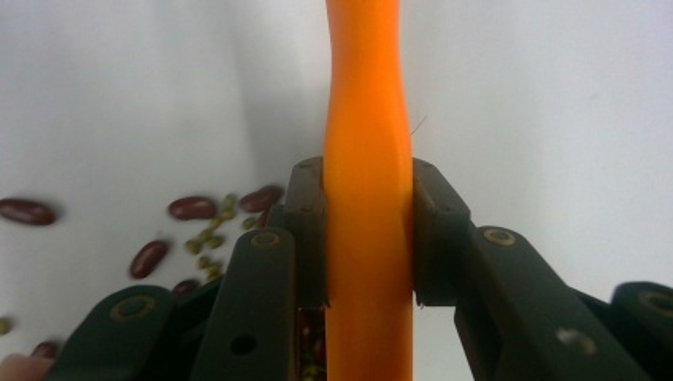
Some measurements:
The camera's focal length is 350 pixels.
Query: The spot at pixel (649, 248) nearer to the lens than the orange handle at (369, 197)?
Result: no
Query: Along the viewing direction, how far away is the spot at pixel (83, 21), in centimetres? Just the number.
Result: 10.7
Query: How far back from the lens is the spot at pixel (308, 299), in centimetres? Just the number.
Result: 7.2
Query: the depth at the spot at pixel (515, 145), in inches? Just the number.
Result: 6.5
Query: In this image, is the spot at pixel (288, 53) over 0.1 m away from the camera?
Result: yes
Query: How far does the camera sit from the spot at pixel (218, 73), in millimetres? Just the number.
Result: 121
